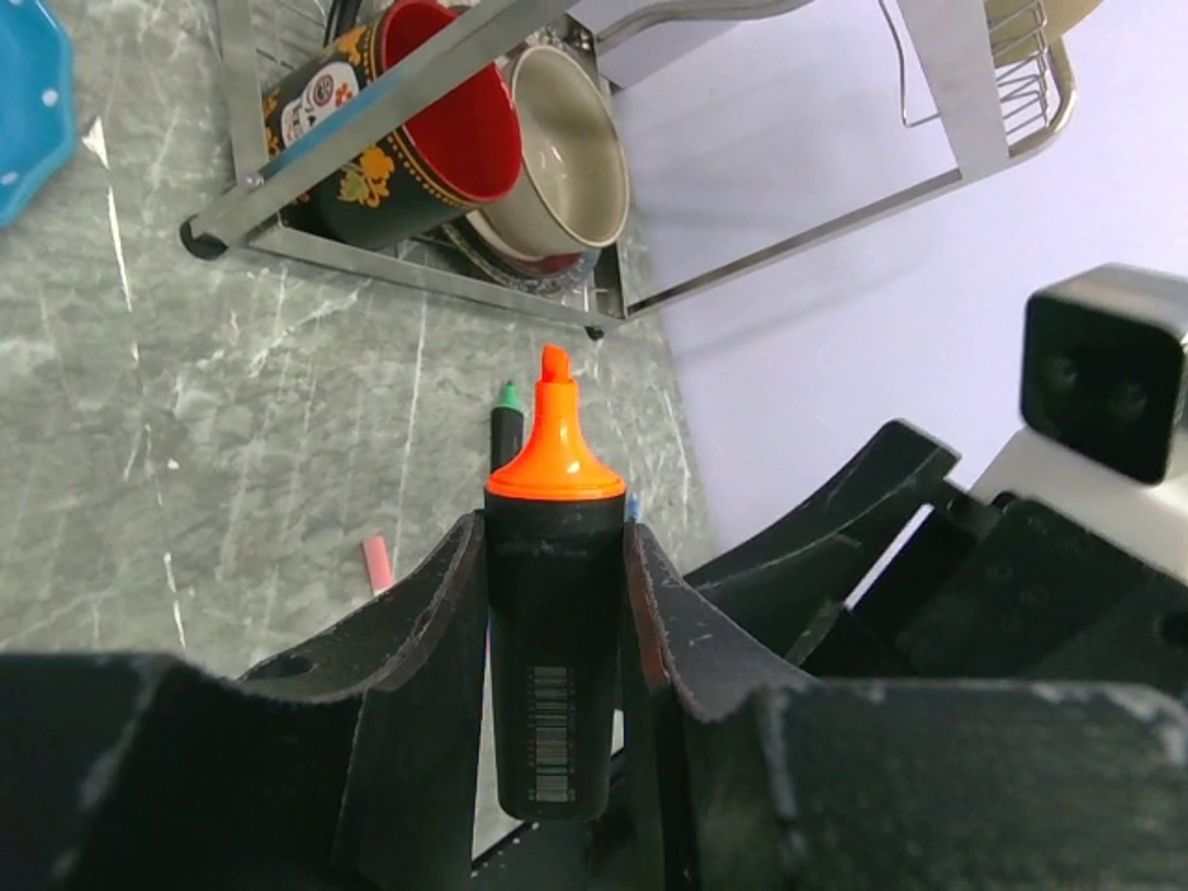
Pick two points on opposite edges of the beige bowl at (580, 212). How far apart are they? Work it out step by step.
Real size ≈ 14.7 cm
Opposite edges: (546, 254), (581, 68)
Apparent size = √((581 - 546)² + (254 - 68)²) = 189 px
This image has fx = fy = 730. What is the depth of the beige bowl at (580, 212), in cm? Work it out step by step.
Depth = focal length × real size / apparent size = 730 × 14.7 / 189 = 56.8 cm
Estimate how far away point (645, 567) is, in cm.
11.3
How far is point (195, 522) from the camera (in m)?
0.35
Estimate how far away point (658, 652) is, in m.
0.08
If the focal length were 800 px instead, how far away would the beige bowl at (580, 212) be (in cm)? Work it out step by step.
Depth = focal length × real size / apparent size = 800 × 14.7 / 189 = 62.2 cm
